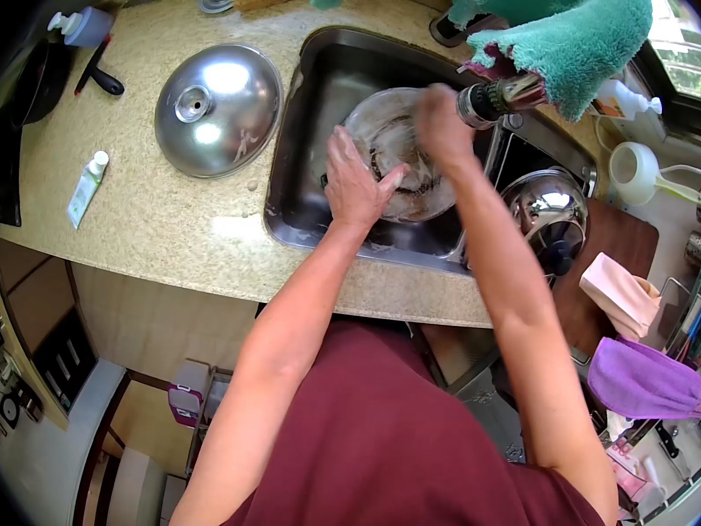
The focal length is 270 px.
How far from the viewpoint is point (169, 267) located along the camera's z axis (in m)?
0.433

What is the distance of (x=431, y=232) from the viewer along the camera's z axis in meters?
0.598

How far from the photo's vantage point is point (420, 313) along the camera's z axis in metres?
0.527

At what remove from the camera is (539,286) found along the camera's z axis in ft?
0.818

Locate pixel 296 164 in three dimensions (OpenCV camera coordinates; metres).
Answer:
(-0.115, -0.208, 0.539)

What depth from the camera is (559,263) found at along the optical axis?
38.6cm

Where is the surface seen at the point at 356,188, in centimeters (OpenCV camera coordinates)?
(0.9, -10.5, 37.4)

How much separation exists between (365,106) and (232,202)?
0.256 metres

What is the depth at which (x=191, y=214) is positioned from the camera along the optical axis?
39.6cm

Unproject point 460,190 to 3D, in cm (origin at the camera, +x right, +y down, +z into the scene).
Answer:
(13.7, -9.2, 31.2)

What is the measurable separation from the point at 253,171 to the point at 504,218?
0.357 metres

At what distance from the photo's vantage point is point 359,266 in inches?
18.57

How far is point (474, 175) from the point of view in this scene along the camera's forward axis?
0.978ft

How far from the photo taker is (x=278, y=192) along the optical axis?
44.0 centimetres
